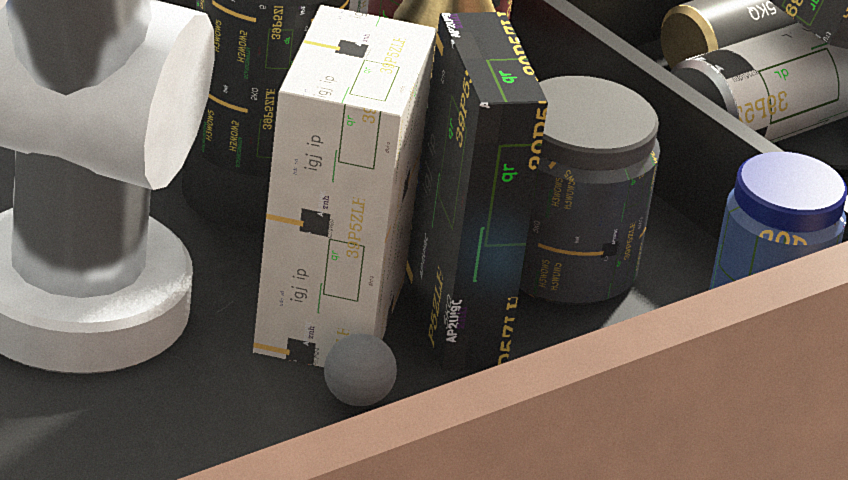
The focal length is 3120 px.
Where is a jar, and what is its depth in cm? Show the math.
Pixel: (590, 191)
Endpoints: (581, 304), (603, 79)
Size in pixels = sqrt((603 - 581)**2 + (304 - 79)**2) = 226 px
Actual size ~ 13.1 cm
Distance = focal length * actual size / size in pixels = 3120 * 13.1 / 226 = 180.8 cm
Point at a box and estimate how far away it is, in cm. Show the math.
Pixel: (475, 189)
Endpoints: (452, 369), (499, 12)
Size in pixels = sqrt((499 - 452)**2 + (369 - 12)**2) = 360 px
Actual size ~ 20.1 cm
Distance = focal length * actual size / size in pixels = 3120 * 20.1 / 360 = 174.2 cm
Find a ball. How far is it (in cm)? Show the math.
Pixel: (360, 369)
Endpoints: (324, 369), (396, 369)
Size in pixels = 396 - 324 = 72 px
Actual size ~ 3.9 cm
Distance = focal length * actual size / size in pixels = 3120 * 3.9 / 72 = 169.0 cm
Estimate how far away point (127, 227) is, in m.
1.697
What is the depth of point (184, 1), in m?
1.891
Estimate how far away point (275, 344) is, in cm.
173.6
